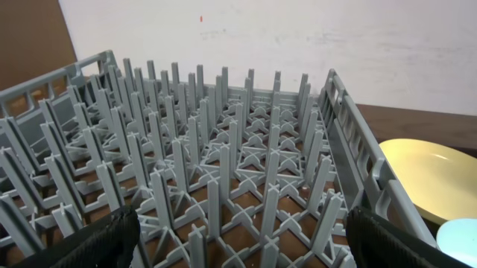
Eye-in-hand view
How far must the fingertips go to be at the grey rack near (223,171)?
A) 17.9 cm B) 8.5 cm C) 1.9 cm D) 4.0 cm
Answer: A
